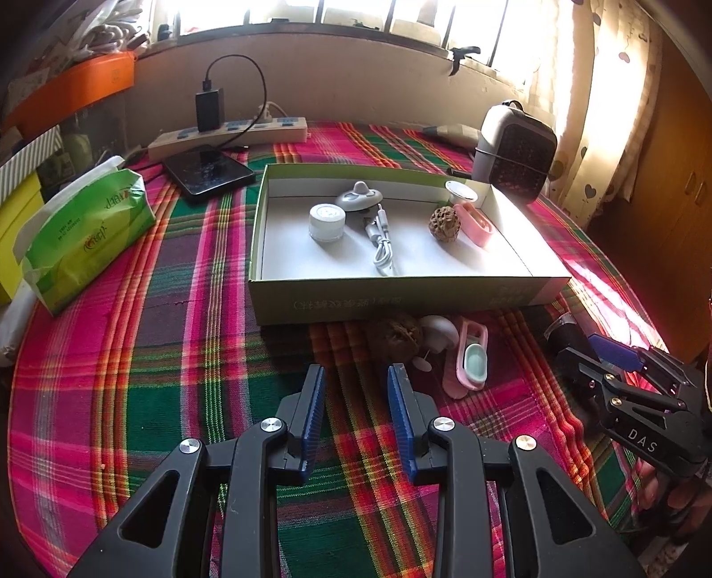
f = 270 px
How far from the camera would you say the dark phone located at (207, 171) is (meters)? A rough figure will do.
0.25 meters or so.

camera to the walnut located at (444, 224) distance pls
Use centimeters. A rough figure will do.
I'd say 21 centimeters.

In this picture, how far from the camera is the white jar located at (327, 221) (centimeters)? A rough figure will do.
Its depth is about 19 centimeters.

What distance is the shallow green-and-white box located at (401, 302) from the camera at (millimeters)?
Looks like 154 millimeters.

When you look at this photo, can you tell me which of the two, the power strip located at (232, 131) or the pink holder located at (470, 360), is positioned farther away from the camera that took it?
The power strip lies farther out.

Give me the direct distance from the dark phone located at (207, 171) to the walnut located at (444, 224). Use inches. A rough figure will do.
About 10 inches, straight-line.

